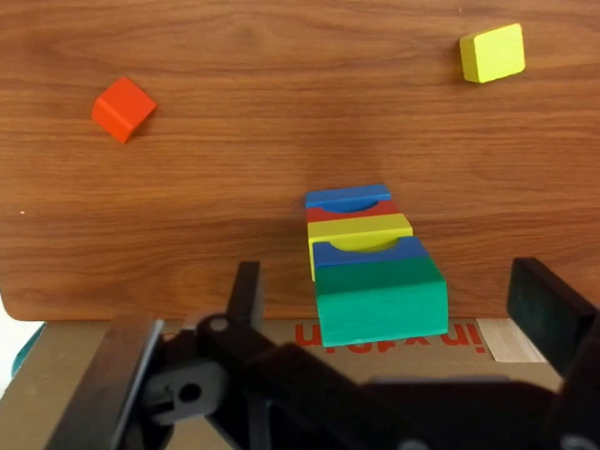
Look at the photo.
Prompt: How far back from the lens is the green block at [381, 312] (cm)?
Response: 21.5 cm

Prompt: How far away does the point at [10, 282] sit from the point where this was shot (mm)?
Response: 381 mm

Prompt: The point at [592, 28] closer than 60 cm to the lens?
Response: Yes

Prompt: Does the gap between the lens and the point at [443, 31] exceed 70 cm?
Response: No

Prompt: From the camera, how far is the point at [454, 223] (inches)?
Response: 14.0 in

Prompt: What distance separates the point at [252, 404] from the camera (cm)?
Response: 9.5 cm

